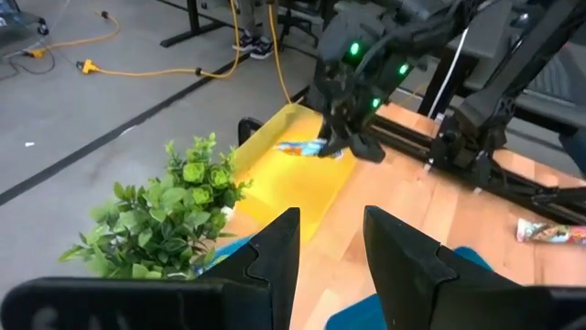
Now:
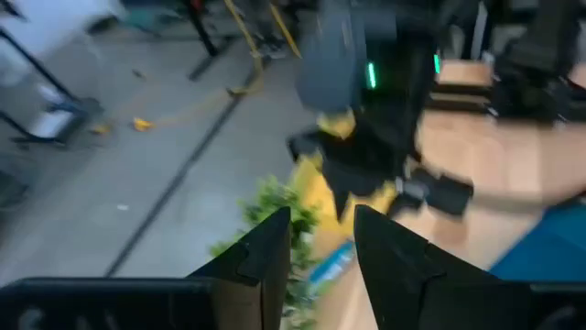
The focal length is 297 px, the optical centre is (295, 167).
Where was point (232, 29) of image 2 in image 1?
[223, 16]
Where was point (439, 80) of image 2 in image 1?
[394, 120]
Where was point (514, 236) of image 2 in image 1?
hidden
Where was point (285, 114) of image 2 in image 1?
[245, 113]
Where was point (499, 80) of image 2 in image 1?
[441, 135]
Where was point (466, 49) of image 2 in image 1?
[425, 107]
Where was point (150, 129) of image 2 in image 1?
[98, 76]
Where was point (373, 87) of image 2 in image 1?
moved
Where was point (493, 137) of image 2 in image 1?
[424, 183]
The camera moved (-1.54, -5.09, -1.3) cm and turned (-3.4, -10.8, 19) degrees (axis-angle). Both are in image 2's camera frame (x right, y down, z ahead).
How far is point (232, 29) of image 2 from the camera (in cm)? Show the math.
Same point in image 1: (223, 16)
Lens distortion: small
Without the rotation = (223, 16) rotated by (3.4, 10.8, -19) degrees = (231, 23)
Parallax in y = 23 - 29 = -6 px, too small to triangulate
Depth by eye: about 314.2 cm
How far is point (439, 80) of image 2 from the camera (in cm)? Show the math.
Same point in image 1: (394, 120)
Lens distortion: small
Without the rotation = (394, 120) rotated by (3.4, 10.8, -19) degrees = (436, 55)
Parallax in y = 55 - 80 = -25 px
Pixels from centre = 55 - 167 = -112 px
Depth = (focal length * move down - pixels from centre * move ahead) / parallax = (297 * (-5.09) - (-112) * (-1.3)) / (-25) = (-1511.73 - 145.6) / (-25) = -1657.33 / (-25) = 66.3 cm
